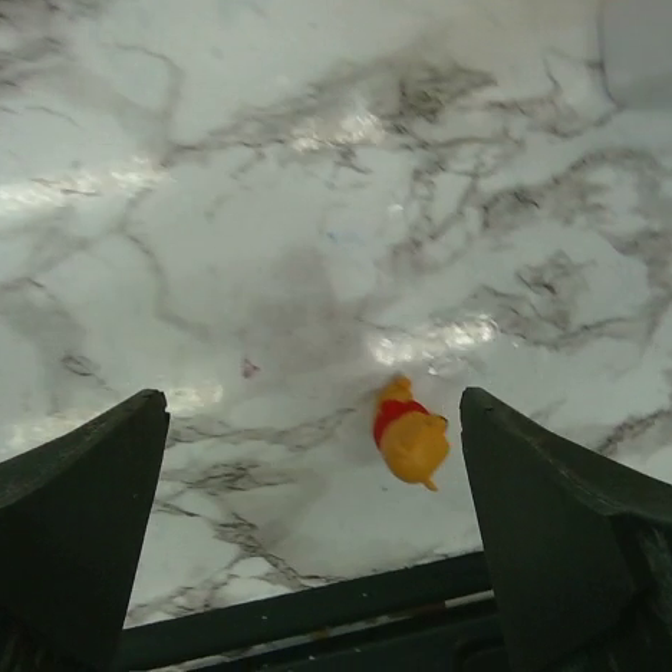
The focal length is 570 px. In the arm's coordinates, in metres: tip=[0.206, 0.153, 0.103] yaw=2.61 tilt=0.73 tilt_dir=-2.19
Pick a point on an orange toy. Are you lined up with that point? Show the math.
Orange toy: at (412, 437)
Spot straight below the gripper: (302, 347)
Offset right in the image ≈ 0.038 m
Offset up in the image ≈ -0.027 m
Image right, in the arm's axes = (cos(yaw), sin(yaw)) = (cos(2.61), sin(2.61)) = (-0.862, 0.507)
Image up, in the arm's axes = (-sin(yaw), cos(yaw)) = (-0.507, -0.862)
Move = offset right × image right + offset up × image up = 0.038 × (-0.862, 0.507) + (-0.027) × (-0.507, -0.862) = (-0.019, 0.043) m
Target = tip + move = (0.206, 0.153) + (-0.019, 0.043) = (0.187, 0.196) m
Length of the move = √((-0.019)² + 0.043²) = 0.047 m
Lined up (within 0.02 m)? 0.047 ≥ 0.02, so no
